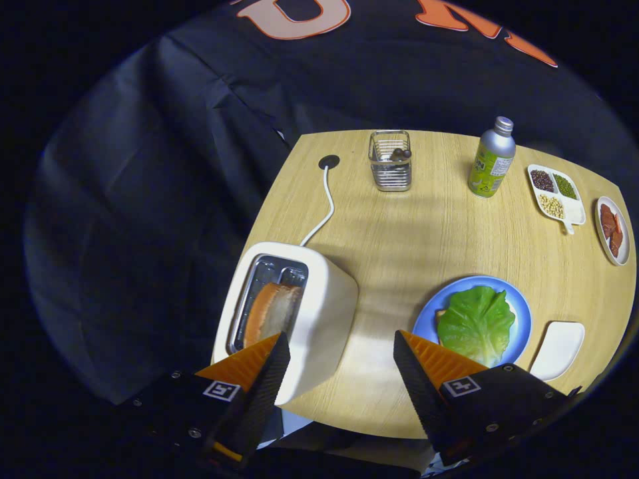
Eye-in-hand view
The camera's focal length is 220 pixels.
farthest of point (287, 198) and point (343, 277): Point (287, 198)
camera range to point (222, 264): 793 mm
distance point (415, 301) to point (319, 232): 241 mm
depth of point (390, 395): 257 mm
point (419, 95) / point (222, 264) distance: 932 mm
